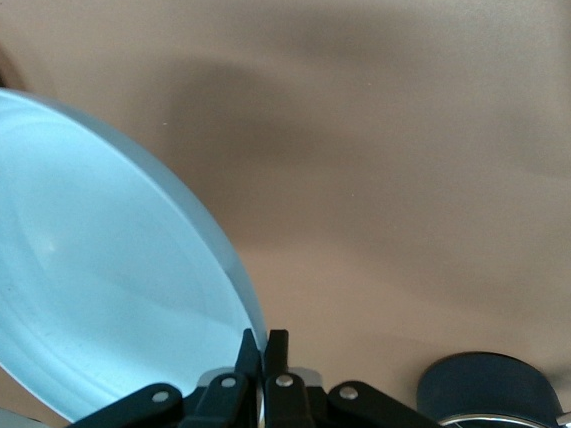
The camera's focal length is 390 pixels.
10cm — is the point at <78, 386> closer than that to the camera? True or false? False.
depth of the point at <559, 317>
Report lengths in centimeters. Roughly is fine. That's 40cm.
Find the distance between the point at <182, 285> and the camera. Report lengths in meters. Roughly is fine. Depth: 0.18m.
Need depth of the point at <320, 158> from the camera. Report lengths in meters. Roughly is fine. Approximately 0.39m.
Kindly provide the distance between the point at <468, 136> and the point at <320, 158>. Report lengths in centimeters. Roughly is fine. 14cm or so.
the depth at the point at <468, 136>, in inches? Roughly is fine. It's roughly 14in from the lens.
